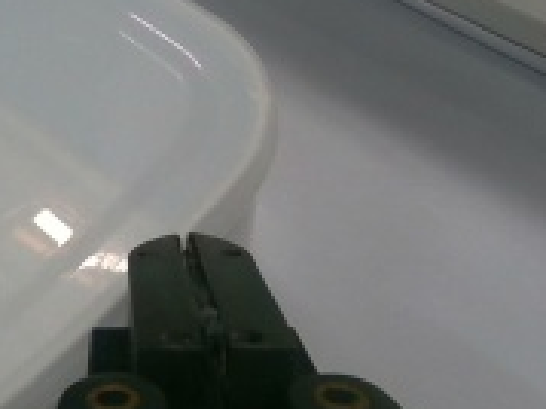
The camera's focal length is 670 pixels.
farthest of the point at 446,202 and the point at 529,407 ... the point at 446,202
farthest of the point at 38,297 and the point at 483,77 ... the point at 483,77
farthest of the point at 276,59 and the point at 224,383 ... the point at 276,59
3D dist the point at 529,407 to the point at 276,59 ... 12.0 cm
